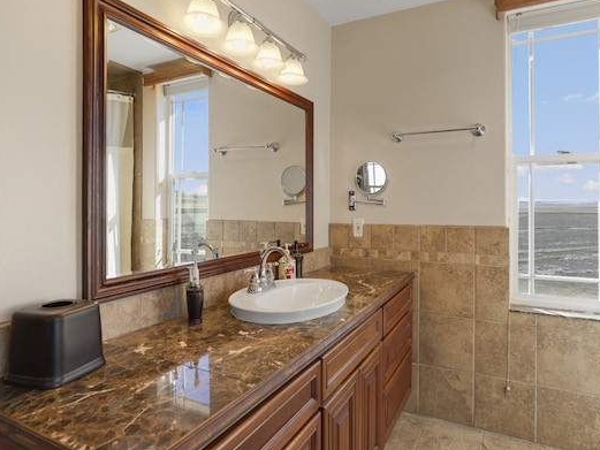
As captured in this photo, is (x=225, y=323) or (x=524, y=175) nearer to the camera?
(x=225, y=323)

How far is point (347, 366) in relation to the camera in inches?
52.7

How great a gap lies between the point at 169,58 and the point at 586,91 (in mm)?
2138

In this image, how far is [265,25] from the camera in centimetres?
187

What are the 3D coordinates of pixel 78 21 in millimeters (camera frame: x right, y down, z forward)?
(-631, -585, 1083)

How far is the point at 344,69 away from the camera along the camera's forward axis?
2.48 metres

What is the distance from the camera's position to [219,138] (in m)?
1.64

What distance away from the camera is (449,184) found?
2.16 meters

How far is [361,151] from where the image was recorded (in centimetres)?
243

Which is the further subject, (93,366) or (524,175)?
(524,175)

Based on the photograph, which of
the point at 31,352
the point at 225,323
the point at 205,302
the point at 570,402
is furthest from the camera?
the point at 570,402

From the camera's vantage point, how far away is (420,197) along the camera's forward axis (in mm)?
2240

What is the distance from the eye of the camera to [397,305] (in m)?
1.94

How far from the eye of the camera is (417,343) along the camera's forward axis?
227cm

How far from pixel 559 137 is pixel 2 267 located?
8.25ft

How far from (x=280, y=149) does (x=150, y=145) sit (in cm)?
82

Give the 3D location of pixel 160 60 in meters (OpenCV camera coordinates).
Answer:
(-0.50, -0.60, 1.35)

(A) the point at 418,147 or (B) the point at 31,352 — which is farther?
(A) the point at 418,147

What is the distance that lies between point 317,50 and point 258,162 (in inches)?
39.5

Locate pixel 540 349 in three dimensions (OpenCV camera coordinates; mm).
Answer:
(1332, 687, 1961)

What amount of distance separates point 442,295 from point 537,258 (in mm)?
577

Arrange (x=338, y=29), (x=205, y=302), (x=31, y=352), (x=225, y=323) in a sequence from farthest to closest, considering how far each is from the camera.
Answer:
(x=338, y=29)
(x=205, y=302)
(x=225, y=323)
(x=31, y=352)

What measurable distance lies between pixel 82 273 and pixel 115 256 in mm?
110
